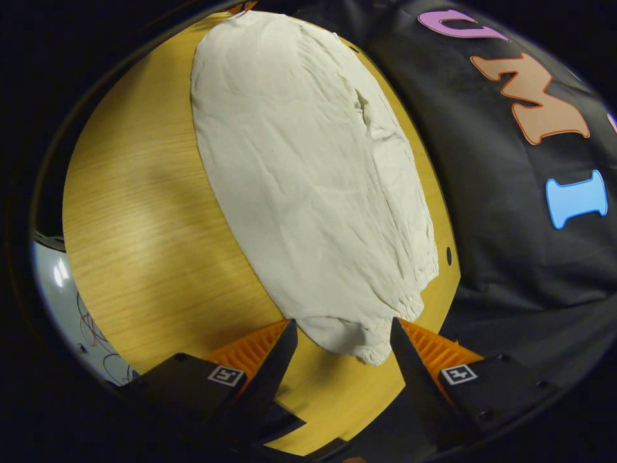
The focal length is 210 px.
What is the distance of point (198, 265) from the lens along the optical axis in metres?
0.111

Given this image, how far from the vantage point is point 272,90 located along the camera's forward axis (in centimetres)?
15.7

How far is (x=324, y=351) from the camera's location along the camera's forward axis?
150 millimetres

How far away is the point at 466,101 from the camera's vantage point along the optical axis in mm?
333

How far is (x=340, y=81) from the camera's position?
0.222 metres

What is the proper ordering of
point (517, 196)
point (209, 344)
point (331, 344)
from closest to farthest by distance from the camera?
point (209, 344), point (331, 344), point (517, 196)

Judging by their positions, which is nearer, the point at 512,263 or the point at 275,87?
the point at 275,87

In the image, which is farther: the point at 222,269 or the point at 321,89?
the point at 321,89

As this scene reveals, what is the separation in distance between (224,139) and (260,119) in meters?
0.040

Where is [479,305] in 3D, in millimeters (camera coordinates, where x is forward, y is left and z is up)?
(533, -635, -323)

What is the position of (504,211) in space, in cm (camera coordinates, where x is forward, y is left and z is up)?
(38.5, -55.3, 7.1)

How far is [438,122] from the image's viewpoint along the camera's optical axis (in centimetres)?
44.3

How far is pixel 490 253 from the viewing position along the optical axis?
46.2 centimetres

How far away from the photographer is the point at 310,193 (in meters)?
0.165

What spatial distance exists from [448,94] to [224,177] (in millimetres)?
651

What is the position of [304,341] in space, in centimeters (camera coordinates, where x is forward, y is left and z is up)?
(14.2, 0.6, -9.9)

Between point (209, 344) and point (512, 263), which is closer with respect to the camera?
point (209, 344)

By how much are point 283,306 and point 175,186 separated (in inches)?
4.65

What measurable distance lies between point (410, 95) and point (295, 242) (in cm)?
68.7

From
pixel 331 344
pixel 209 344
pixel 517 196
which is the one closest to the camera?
pixel 209 344

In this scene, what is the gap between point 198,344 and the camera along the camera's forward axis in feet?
0.312

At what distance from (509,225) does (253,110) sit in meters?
0.682

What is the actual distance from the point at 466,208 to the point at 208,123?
664 mm
